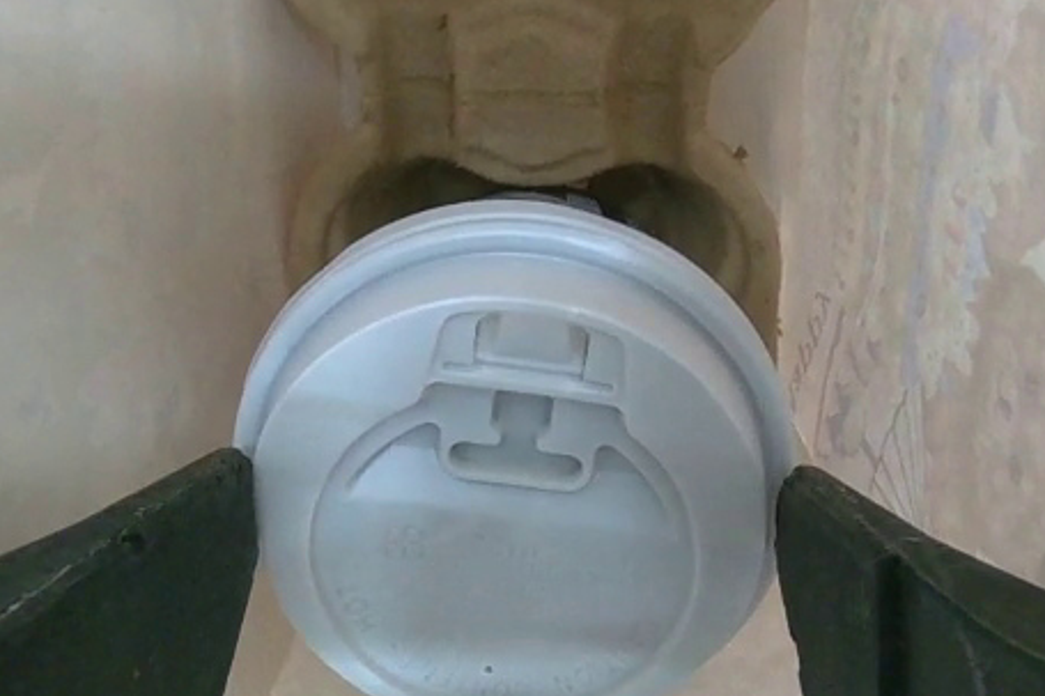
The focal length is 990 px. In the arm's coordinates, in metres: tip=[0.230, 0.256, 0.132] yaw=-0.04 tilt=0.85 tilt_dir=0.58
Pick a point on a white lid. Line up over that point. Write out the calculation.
White lid: pixel (517, 426)
Going straight down, the gripper lands at: (513, 476)
Error right in the image: about -0.001 m
Error up in the image: about 0.010 m
Image right, in the arm's axes = (cos(yaw), sin(yaw)) = (cos(-0.04), sin(-0.04)) = (0.999, -0.040)
Image up, in the arm's axes = (-sin(yaw), cos(yaw)) = (0.040, 0.999)
Move = error right * image right + error up * image up = -0.001 * (0.999, -0.040) + 0.010 * (0.040, 0.999) = (-0.001, 0.010) m
New position = tip + move = (0.230, 0.256) + (-0.001, 0.010) = (0.229, 0.266) m
Length of the move = sqrt((-0.001)^2 + 0.010^2) = 0.010 m
Lined up before moving (within 0.02 m)? 0.010 < 0.02, so yes
